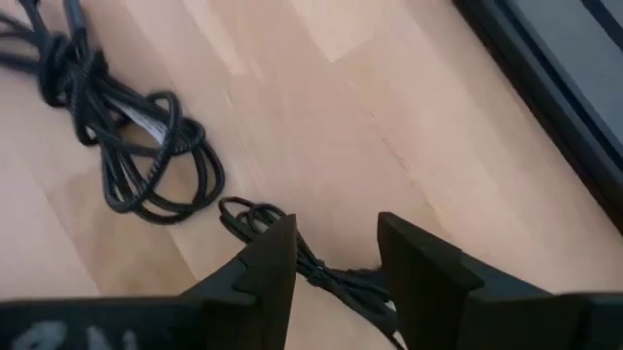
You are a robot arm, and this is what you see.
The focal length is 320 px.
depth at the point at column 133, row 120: 0.179 meters
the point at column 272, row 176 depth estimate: 0.188 meters
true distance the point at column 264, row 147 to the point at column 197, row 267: 0.080 meters
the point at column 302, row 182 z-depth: 0.189 meters
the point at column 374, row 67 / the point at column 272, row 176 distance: 0.095 meters
